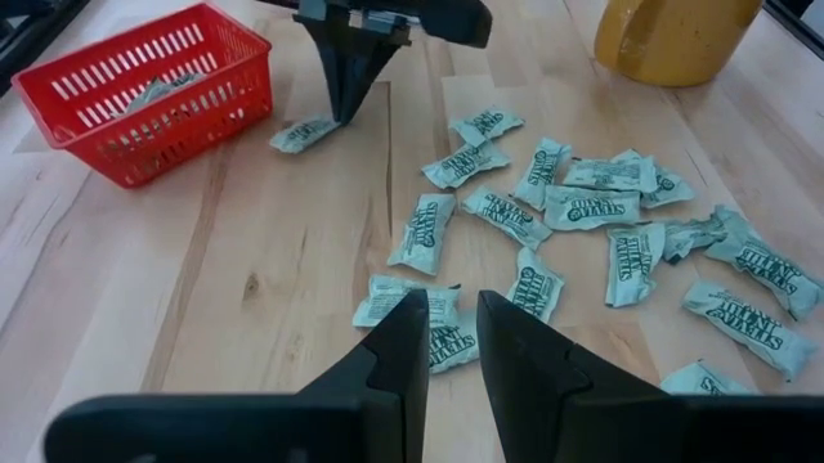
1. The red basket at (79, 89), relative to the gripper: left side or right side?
left
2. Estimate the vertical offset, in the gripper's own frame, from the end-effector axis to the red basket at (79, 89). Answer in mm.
53 mm up
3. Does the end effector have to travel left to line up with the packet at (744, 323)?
no
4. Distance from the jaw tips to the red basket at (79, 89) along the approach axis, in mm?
~238 mm
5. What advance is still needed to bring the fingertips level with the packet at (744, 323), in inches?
~3.3 in
